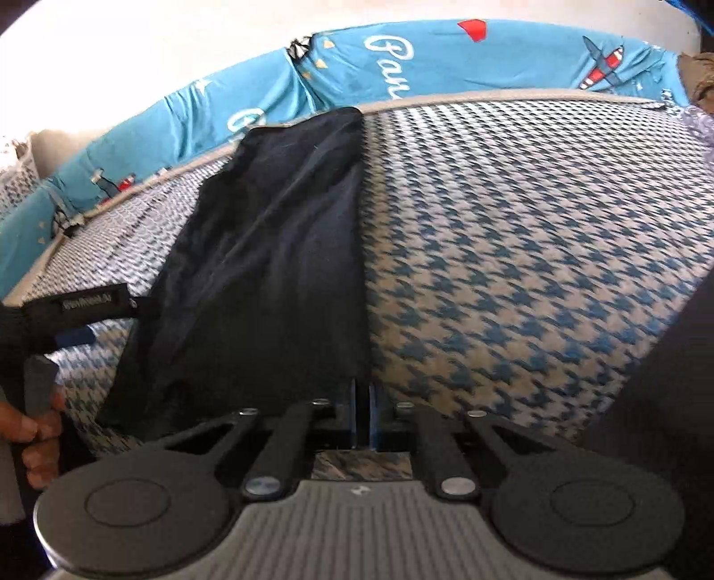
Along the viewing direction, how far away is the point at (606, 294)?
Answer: Around 7.0 inches
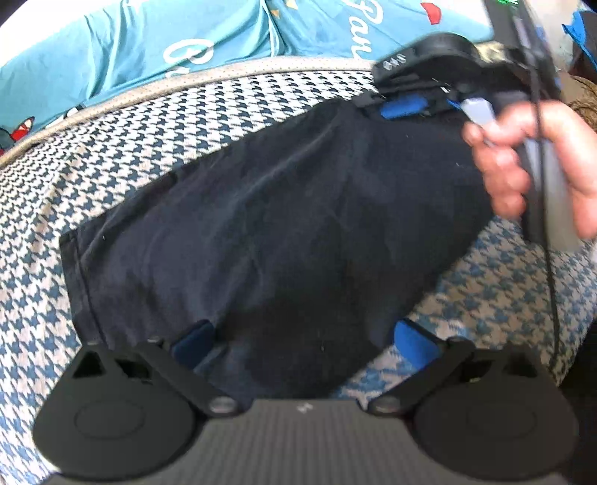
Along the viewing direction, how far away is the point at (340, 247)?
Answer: Around 7.6 inches
